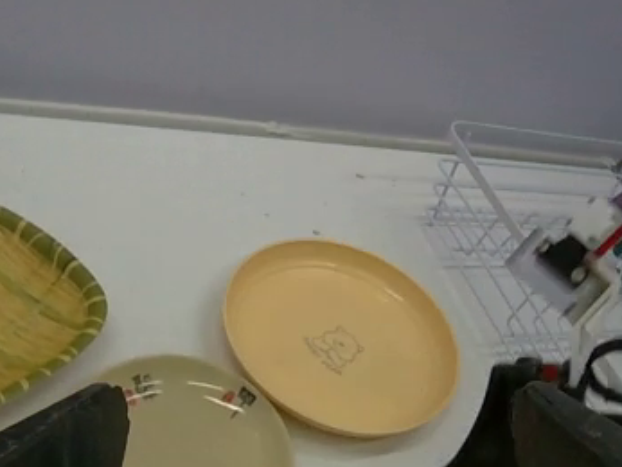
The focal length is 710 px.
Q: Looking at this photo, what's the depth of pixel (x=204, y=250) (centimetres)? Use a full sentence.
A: Looking through the camera, pixel (x=204, y=250) is about 60 centimetres away.
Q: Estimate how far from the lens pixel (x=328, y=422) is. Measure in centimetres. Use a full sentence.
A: The depth of pixel (x=328, y=422) is 49 centimetres.
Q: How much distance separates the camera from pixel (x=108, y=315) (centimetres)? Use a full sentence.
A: In camera coordinates, pixel (x=108, y=315) has a depth of 52 centimetres.
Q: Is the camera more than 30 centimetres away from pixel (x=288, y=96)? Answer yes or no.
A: Yes
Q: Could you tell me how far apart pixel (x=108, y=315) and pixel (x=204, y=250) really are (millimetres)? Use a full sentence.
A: Measured point to point, pixel (x=108, y=315) and pixel (x=204, y=250) are 111 millimetres apart.
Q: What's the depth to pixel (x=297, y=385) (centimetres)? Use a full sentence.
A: The z-distance from the camera to pixel (x=297, y=385) is 52 centimetres.
